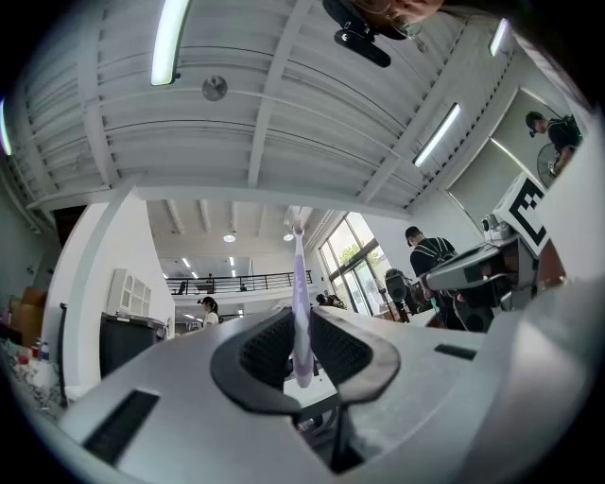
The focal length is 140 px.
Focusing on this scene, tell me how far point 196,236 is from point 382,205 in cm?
802.0

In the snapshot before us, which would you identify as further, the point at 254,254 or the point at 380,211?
the point at 254,254

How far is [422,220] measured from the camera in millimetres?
2949

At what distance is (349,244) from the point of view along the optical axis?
5877 millimetres

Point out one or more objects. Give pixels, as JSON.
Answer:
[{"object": "toothbrush", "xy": [301, 311]}]

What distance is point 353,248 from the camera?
566.8 cm

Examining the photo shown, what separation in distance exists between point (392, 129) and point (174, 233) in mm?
8862

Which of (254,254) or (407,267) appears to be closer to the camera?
(407,267)

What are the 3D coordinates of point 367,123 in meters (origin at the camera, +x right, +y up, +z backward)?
(0.836, 1.453, -1.379)

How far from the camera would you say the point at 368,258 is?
4.974 meters

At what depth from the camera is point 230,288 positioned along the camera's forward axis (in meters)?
6.015

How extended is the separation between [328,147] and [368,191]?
3.771 feet

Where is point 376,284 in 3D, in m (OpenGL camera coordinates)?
(2.696, -1.572, -4.530)

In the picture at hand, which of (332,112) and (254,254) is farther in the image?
(254,254)

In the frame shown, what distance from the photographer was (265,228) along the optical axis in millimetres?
7384

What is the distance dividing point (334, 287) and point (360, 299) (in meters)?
1.713

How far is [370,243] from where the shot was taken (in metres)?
4.819

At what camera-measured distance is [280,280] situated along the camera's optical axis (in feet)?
24.048
